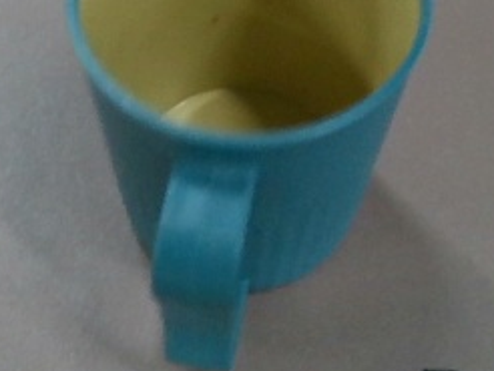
Of the handle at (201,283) and the cup, the narrower object in reality is the handle.
Toward the handle at (201,283), the cup at (250,1) needs a camera-frame move of 1 centimeter left, 7 centimeters down and 7 centimeters back.
